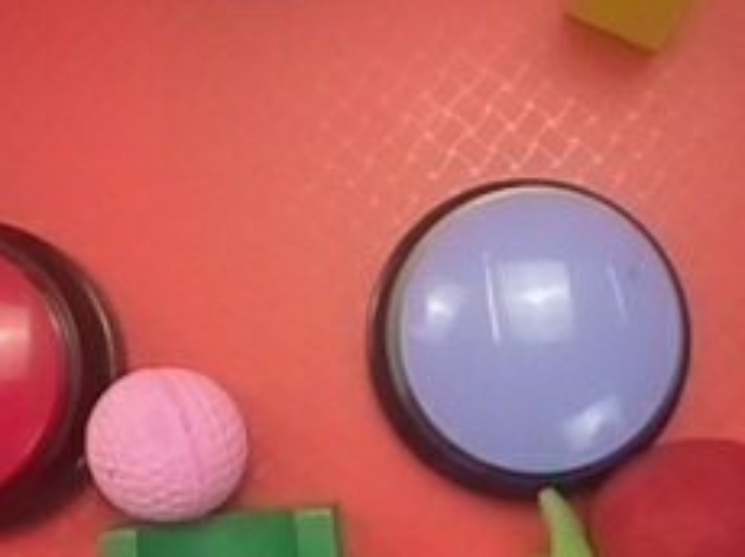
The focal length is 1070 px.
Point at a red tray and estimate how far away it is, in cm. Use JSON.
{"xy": [422, 63], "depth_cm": 30.2}
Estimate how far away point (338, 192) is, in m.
0.299
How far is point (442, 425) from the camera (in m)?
0.266
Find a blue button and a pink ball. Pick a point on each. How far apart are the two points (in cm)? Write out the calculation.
Blue button: at (529, 328), depth: about 26.1 cm
Pink ball: at (170, 438), depth: about 26.1 cm
Gap in the image plane: about 9.2 cm
Depth gap = 26.1 - 26.1 = 0.0 cm
Total distance = sqrt(gap in the image plane^2 + depth gap^2) = sqrt(9.2^2 + 0.0^2) = 9.2 cm
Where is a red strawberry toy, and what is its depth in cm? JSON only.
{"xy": [701, 519], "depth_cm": 25.6}
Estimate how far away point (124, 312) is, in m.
0.295
